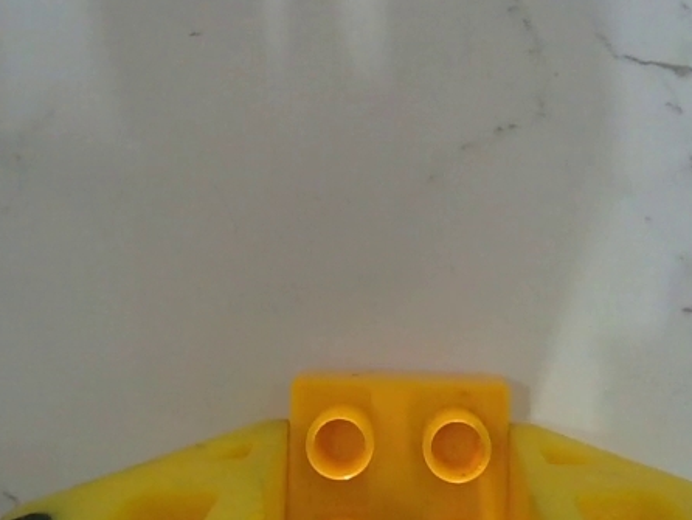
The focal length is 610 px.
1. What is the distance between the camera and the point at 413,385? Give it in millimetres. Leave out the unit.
91
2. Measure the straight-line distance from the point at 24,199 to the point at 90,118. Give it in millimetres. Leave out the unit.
18
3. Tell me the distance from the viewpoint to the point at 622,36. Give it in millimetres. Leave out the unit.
95
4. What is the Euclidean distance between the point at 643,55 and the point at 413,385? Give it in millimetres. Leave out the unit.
65
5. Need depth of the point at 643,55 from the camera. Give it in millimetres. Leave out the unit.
95
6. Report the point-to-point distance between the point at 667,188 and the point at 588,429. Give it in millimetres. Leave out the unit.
41
